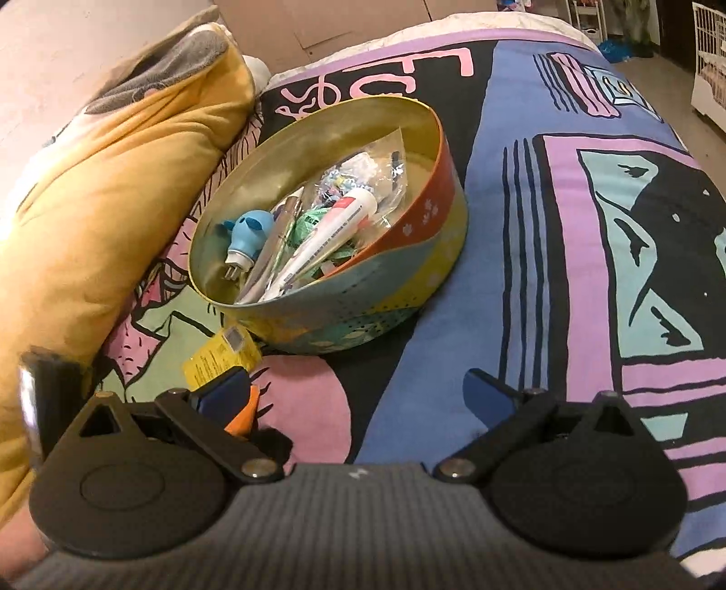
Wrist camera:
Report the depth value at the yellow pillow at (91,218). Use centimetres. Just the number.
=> 36.7
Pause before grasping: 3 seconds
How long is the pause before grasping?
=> The pause before grasping is 3 seconds.
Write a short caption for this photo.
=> A robotic gripper faces a round container of small items on a colourful patterned bed.
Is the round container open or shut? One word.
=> Open
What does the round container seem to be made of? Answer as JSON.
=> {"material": "metal"}
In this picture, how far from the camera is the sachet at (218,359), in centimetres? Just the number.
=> 31.6
